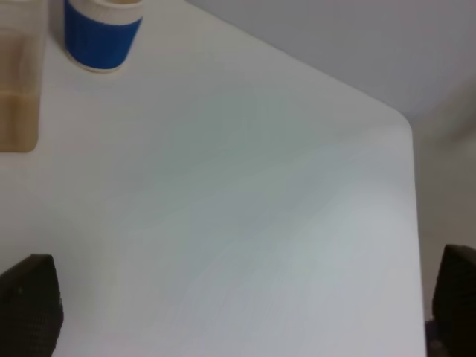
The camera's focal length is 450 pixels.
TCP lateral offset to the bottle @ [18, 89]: left by 143 millimetres
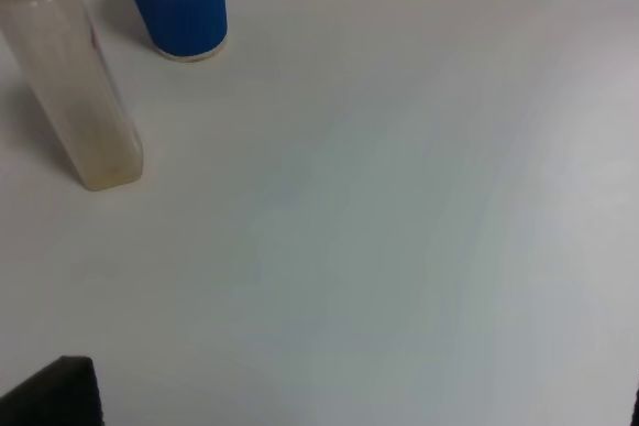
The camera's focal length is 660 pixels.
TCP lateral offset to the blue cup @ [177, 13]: left by 121 millimetres
